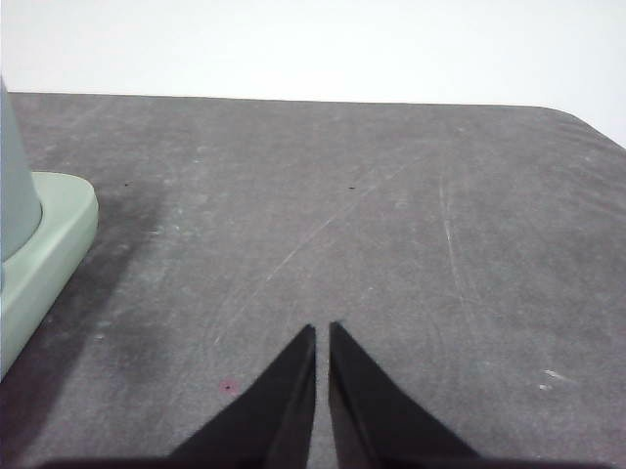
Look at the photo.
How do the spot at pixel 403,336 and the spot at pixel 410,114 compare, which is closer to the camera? The spot at pixel 403,336 is in front.
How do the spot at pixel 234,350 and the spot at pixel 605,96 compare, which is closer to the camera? The spot at pixel 234,350 is in front.
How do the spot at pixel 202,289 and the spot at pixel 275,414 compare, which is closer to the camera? The spot at pixel 275,414 is in front.
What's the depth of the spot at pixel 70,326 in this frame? About 279 mm.
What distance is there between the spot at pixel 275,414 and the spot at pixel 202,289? Around 248 mm, point to point.
